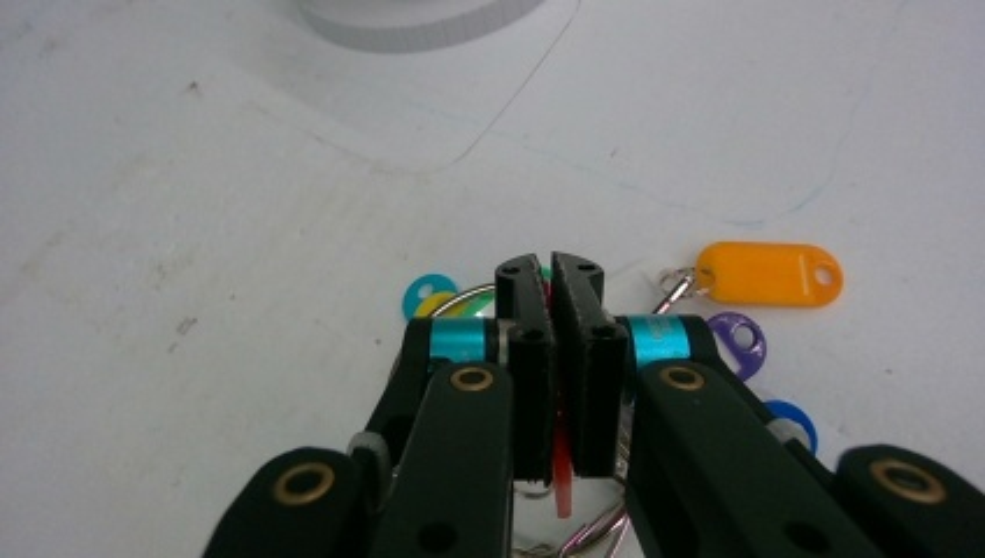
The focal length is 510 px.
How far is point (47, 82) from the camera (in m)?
0.29
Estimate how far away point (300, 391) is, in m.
0.18
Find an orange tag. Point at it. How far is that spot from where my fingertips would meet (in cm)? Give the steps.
Where the fingertips would meet: at (532, 308), depth ~ 11.2 cm
Orange tag: at (746, 273), depth ~ 16.6 cm
Ahead = object depth - fingertip depth = 16.6 - 11.2 = 5.4 cm
Right of the fingertips ~ 7.5 cm
Down from the fingertips ~ -0.8 cm
Straight-line distance = sqrt(ahead**2 + right**2 + down**2) = sqrt(5.4**2 + 7.5**2 + (-0.8)**2) = 9.3 cm
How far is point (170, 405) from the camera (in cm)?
18.7
